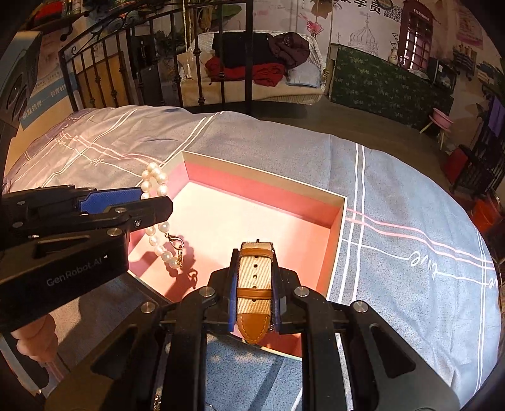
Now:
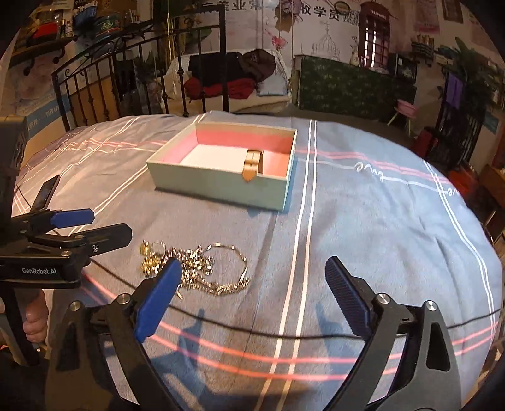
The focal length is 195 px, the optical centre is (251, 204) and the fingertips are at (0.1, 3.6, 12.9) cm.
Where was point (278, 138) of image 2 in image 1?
[312, 202]
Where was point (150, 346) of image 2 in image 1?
out of view
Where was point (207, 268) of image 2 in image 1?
out of view
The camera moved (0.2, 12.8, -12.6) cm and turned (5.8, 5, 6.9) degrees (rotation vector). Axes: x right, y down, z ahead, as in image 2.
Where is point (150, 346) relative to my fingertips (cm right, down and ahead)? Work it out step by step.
In image 1: out of view, so can't triangulate
Estimated depth ≈ 10.9 cm
Right of the camera ≈ -8.2 cm
Down from the camera ≈ 11.5 cm
Offset = (right, down, depth) − fingertips = (-8.2, 11.5, 10.9) − (0.1, 3.6, 12.9) = (-8.3, 7.9, -2.0) cm
If I closed now, would that point be between the fingertips? no
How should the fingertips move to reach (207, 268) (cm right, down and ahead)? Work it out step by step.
In image 1: out of view, so can't triangulate
Estimated depth ≈ 17.8 cm
Right of the camera ≈ -4.3 cm
Down from the camera ≈ 6.3 cm
Offset = (right, down, depth) − fingertips = (-4.3, 6.3, 17.8) − (0.1, 3.6, 12.9) = (-4.4, 2.7, 4.9) cm
If I closed now, would that point be between the fingertips? no
